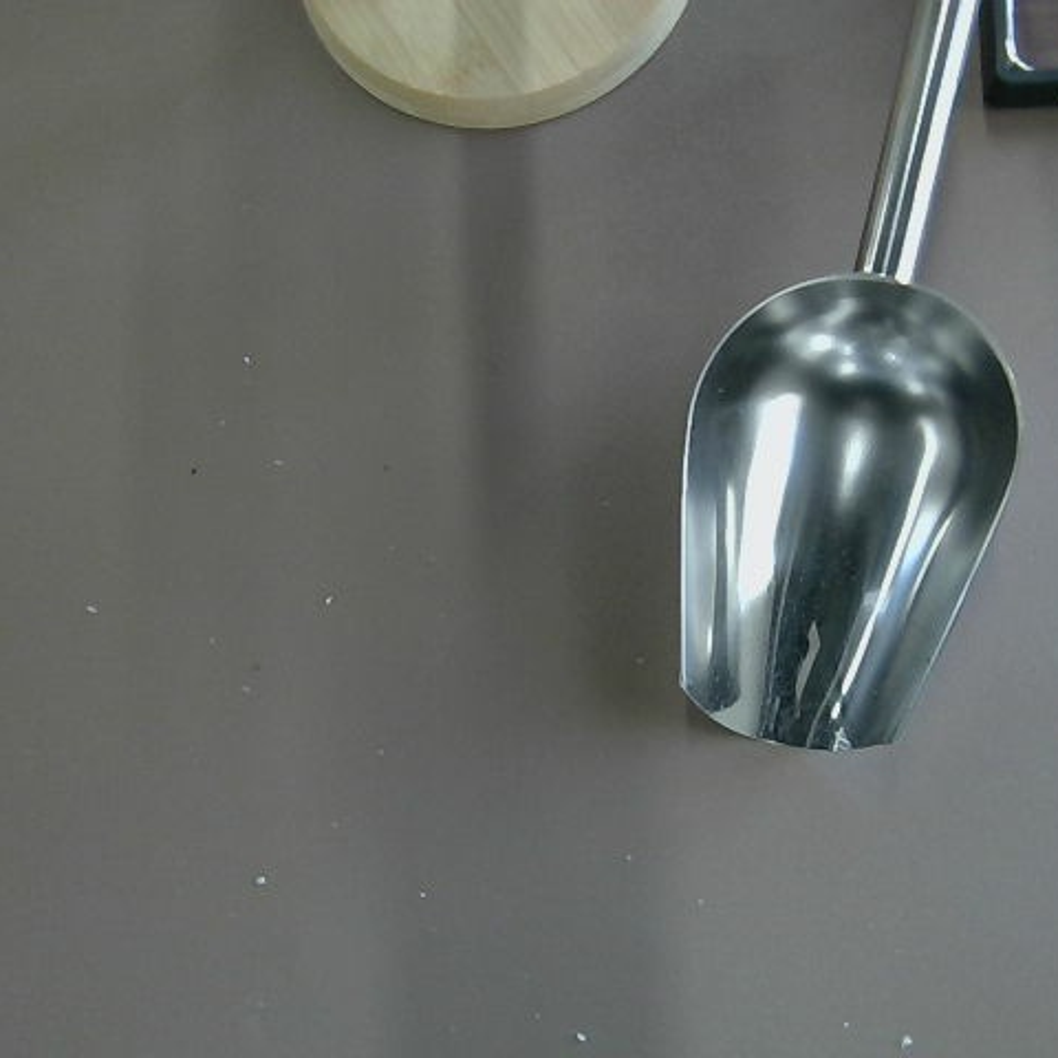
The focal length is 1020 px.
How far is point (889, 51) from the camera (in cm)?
35.9
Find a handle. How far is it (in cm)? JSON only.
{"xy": [931, 71], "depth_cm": 29.7}
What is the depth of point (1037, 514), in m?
0.34
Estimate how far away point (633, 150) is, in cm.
36.2
